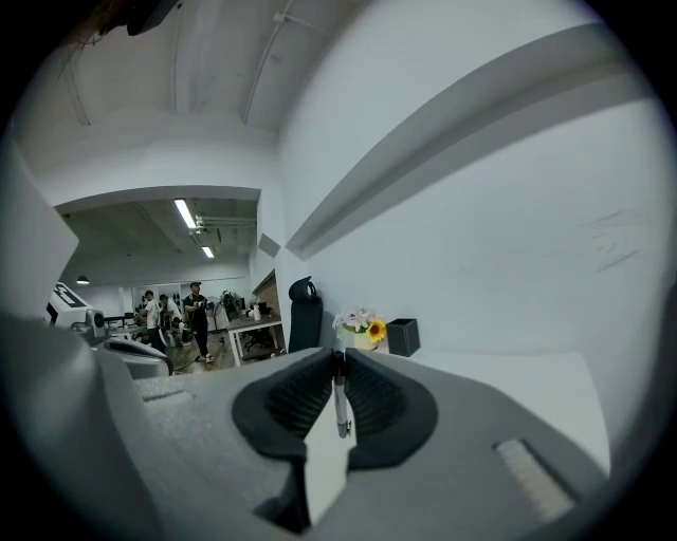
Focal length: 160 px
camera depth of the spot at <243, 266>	5426 mm
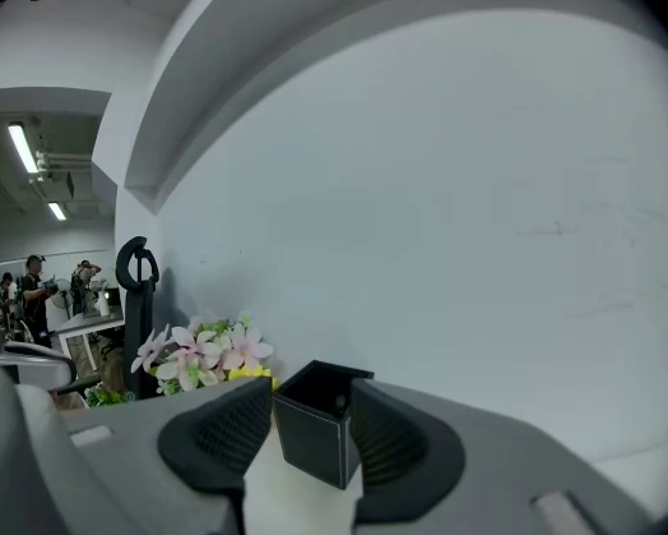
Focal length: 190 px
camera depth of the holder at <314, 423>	147 mm
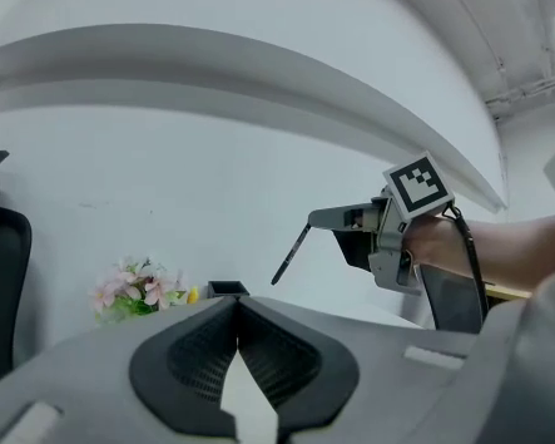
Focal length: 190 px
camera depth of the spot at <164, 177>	417 mm
